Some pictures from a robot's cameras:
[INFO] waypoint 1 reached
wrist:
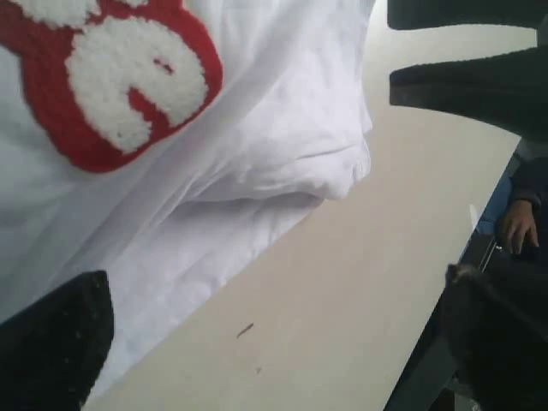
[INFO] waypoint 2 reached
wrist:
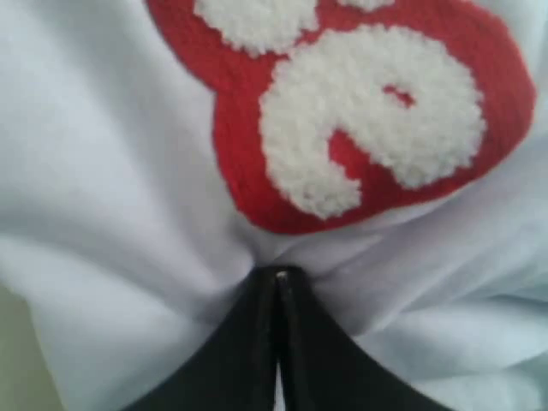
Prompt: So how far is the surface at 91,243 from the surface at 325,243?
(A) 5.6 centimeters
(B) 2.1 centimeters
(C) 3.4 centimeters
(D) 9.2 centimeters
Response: A

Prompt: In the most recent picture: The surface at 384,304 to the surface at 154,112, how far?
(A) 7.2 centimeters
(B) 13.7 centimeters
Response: A

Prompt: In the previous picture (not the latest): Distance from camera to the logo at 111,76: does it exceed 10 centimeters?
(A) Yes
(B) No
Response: A

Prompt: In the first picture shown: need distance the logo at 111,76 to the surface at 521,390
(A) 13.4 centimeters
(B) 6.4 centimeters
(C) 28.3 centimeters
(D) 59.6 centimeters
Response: A

